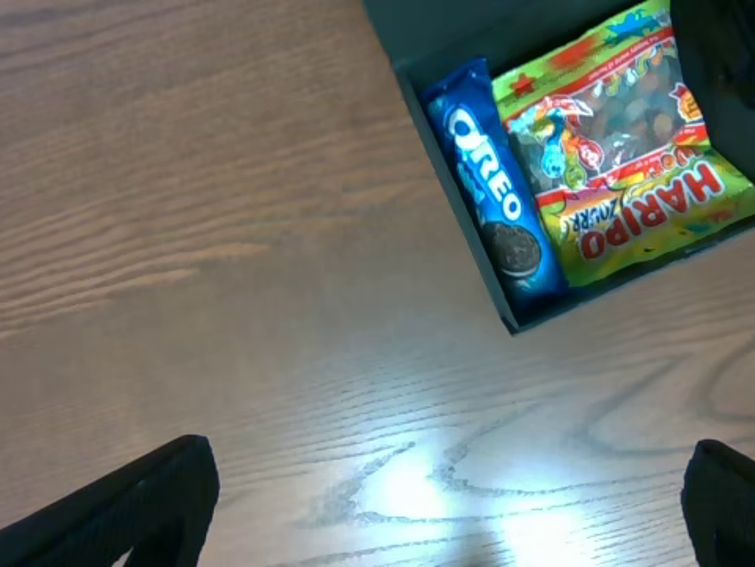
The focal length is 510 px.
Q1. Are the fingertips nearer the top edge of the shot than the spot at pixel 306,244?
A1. no

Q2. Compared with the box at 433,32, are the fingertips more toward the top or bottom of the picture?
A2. bottom

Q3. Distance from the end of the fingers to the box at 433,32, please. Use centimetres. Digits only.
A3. 28.7

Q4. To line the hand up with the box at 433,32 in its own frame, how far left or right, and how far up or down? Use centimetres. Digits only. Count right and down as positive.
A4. [-0.8, -7.3]

